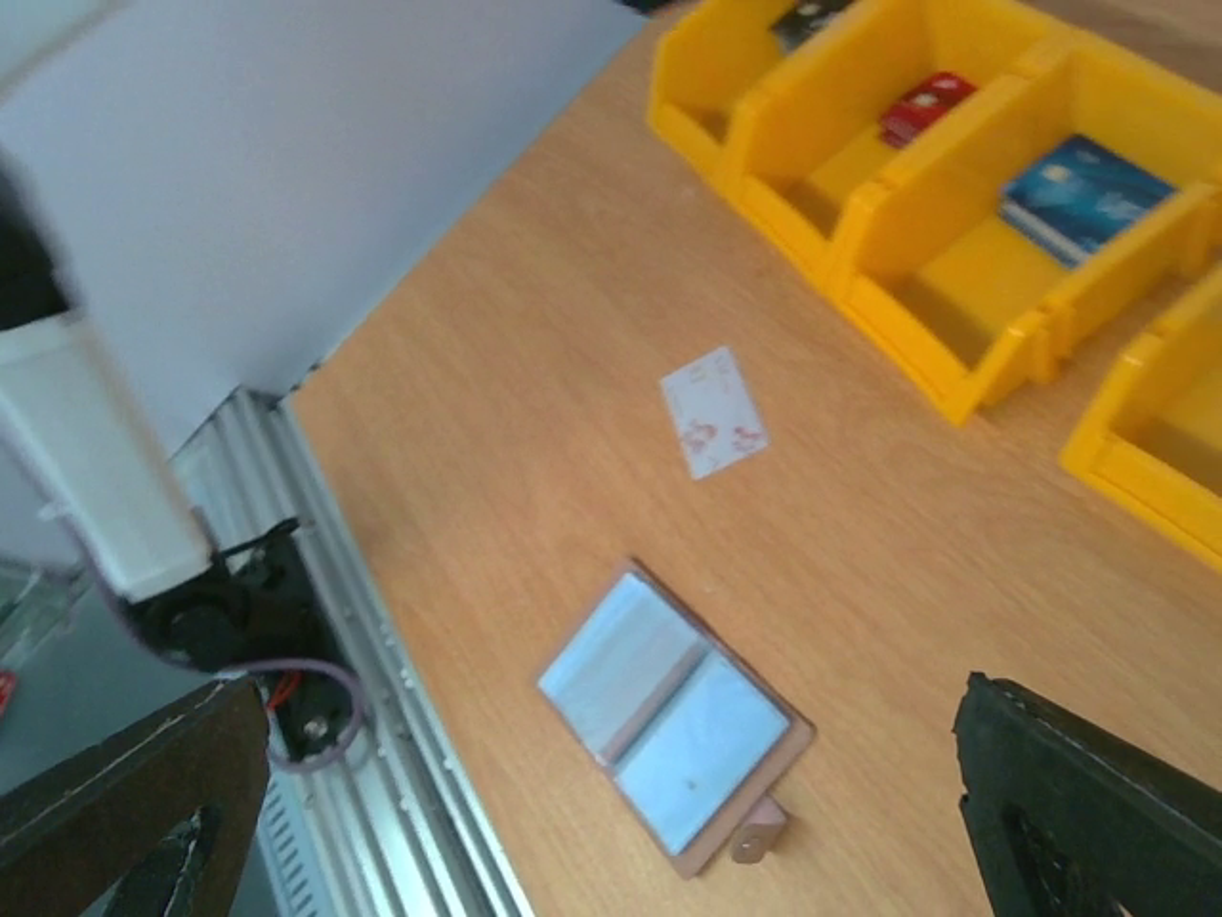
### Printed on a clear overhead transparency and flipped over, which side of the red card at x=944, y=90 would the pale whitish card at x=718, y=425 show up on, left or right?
Right

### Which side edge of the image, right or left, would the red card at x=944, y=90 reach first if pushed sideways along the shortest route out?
Right

